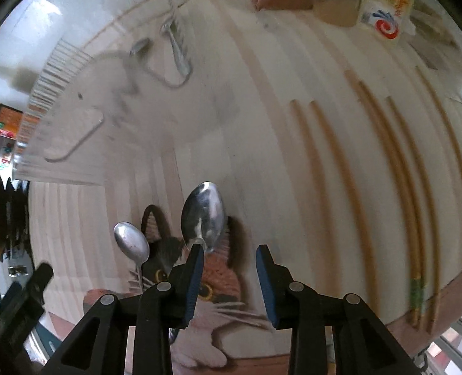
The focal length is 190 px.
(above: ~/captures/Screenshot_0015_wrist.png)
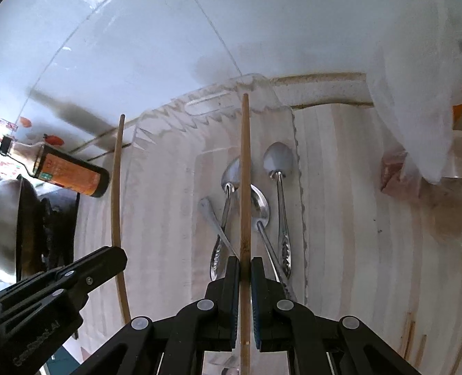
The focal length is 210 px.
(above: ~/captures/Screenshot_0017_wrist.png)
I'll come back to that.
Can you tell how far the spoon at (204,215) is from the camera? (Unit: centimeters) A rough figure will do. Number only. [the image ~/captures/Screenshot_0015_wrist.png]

12

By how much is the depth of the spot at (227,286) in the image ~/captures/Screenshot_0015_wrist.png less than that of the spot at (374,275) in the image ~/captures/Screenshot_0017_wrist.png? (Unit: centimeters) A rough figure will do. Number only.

5

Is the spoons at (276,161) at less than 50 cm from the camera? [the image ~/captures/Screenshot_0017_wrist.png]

Yes.

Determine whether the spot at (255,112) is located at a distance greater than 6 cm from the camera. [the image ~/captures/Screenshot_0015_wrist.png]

Yes.

